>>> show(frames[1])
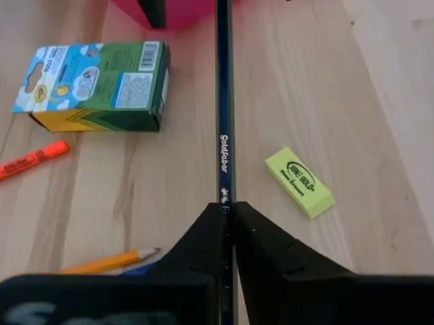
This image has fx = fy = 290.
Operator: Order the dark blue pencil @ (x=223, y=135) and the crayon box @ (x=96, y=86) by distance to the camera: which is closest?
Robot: Closer: the dark blue pencil
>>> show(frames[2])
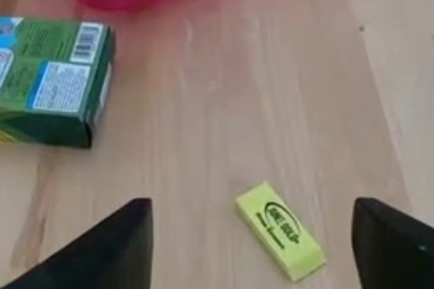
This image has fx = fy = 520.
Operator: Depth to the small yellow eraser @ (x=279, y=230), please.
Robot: The depth is 25.0 cm.
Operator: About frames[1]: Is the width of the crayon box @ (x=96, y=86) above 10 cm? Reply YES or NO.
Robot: NO
